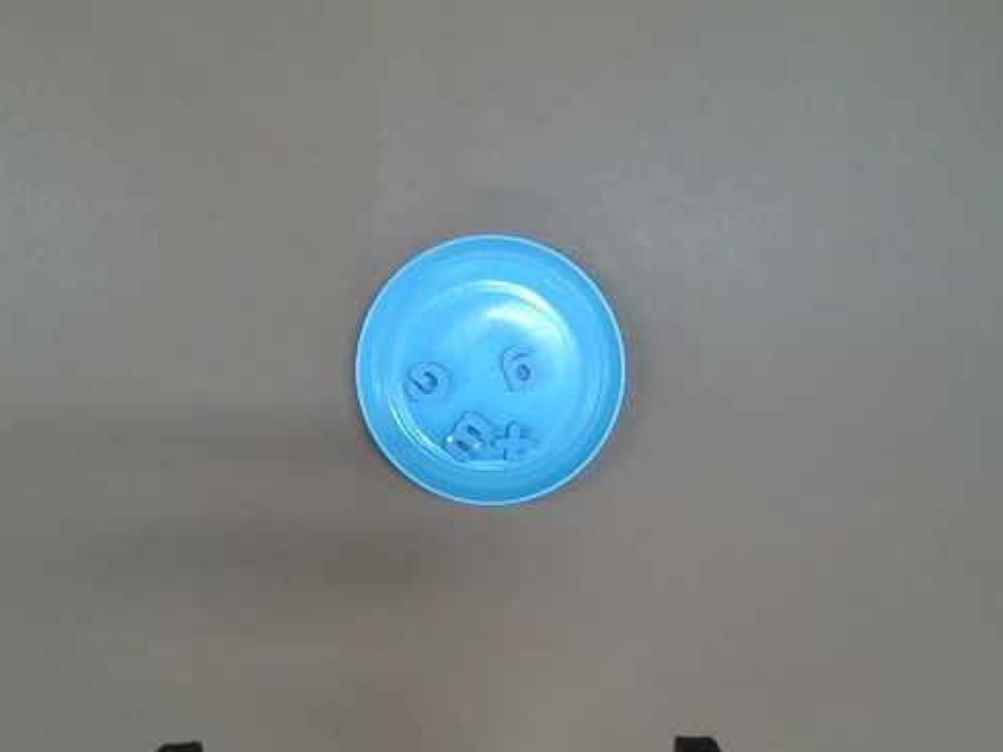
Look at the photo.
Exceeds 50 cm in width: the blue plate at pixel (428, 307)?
No.
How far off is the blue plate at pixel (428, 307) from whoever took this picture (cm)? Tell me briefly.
Looks like 59 cm.
